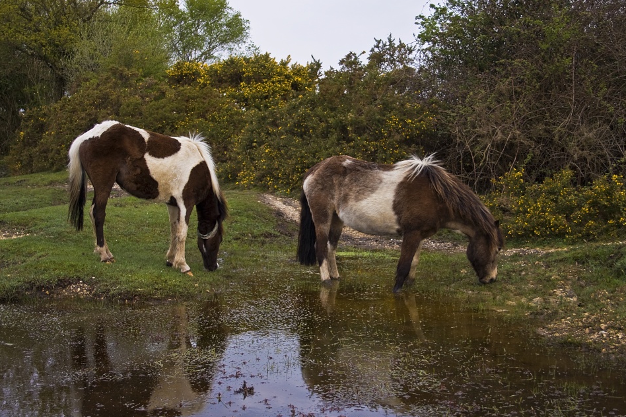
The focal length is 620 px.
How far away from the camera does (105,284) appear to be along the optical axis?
8.15 meters

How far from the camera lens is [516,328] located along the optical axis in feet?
22.9

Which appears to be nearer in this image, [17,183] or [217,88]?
[17,183]

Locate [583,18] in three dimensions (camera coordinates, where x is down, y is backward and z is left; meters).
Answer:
(-4.31, -14.04, -6.14)

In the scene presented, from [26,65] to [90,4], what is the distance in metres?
4.32

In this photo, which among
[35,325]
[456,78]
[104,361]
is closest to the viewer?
[104,361]

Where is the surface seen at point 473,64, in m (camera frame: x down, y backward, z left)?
(-3.63, -15.68, -4.05)

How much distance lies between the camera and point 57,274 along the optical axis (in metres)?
8.39

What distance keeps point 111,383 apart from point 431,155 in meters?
5.32

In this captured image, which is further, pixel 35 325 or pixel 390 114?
pixel 390 114

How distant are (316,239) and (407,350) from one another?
3448 millimetres

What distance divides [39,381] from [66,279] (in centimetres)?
326

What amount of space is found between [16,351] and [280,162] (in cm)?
1260

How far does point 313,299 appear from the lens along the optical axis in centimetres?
826

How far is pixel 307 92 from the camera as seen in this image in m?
19.5

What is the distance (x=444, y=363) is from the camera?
227 inches

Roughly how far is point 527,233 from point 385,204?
15.5ft

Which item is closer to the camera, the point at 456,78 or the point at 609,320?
the point at 609,320

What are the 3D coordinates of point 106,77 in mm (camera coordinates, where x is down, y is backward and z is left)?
(-5164, -24512, 8129)

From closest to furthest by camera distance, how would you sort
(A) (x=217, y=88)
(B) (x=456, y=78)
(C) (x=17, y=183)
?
(B) (x=456, y=78) < (C) (x=17, y=183) < (A) (x=217, y=88)

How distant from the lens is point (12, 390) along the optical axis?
197 inches

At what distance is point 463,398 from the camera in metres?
4.94

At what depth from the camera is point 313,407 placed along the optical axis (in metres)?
4.82
